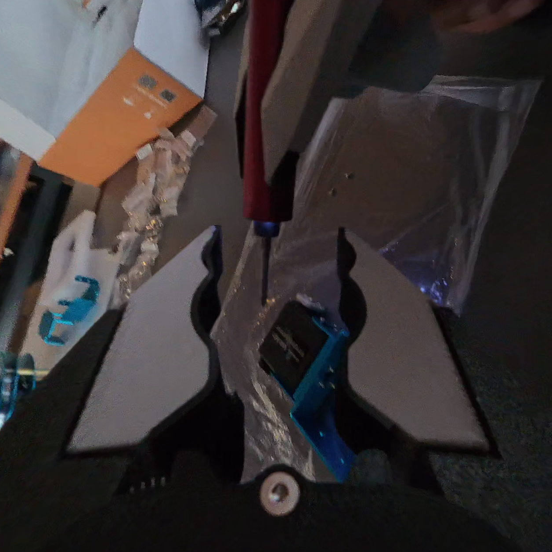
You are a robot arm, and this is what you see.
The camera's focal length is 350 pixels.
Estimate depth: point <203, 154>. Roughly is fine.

37 cm

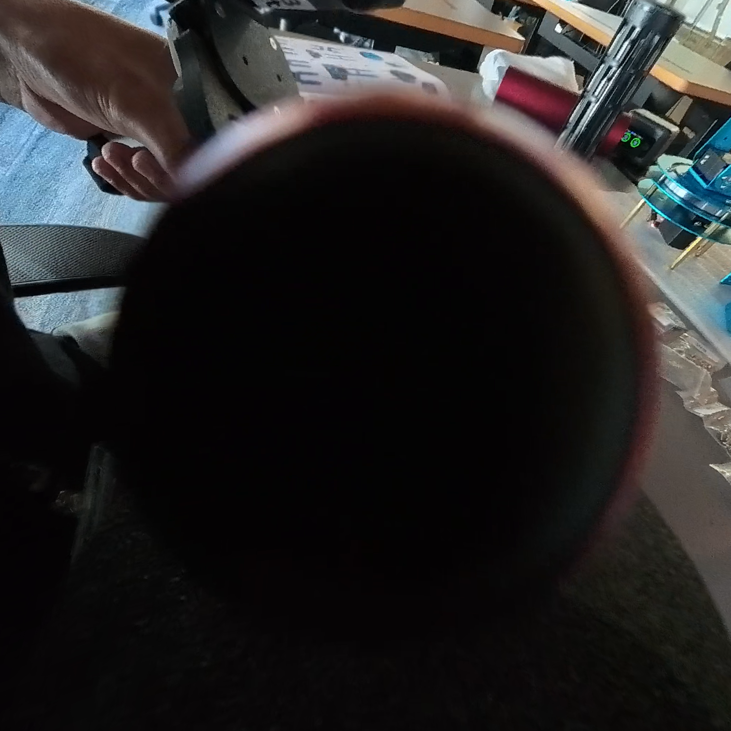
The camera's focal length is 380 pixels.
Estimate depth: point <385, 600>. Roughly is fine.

5 cm

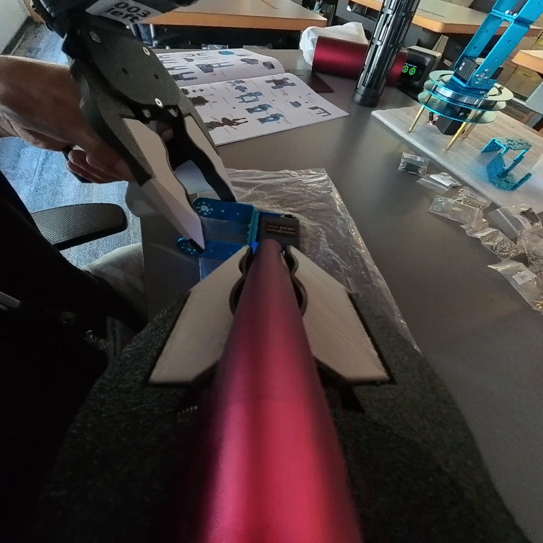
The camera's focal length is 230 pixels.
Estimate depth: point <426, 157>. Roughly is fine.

37 cm

